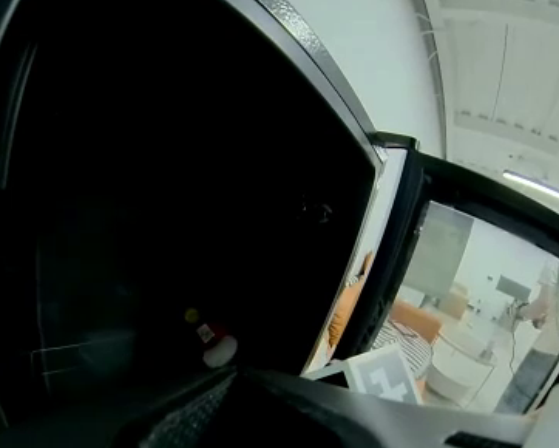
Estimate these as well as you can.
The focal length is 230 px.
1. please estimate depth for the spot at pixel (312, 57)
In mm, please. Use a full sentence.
The z-distance from the camera to the spot at pixel (312, 57) is 135 mm.
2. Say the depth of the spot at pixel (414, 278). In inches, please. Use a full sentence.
The distance from the camera to the spot at pixel (414, 278) is 11.1 in.
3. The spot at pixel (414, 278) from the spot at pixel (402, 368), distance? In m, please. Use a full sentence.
The actual distance between the spot at pixel (414, 278) and the spot at pixel (402, 368) is close to 0.145 m.
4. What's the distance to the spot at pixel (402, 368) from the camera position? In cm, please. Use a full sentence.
Measured from the camera, the spot at pixel (402, 368) is 16.4 cm away.
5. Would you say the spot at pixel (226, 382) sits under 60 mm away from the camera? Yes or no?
No.
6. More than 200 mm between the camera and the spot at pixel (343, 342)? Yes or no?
Yes.
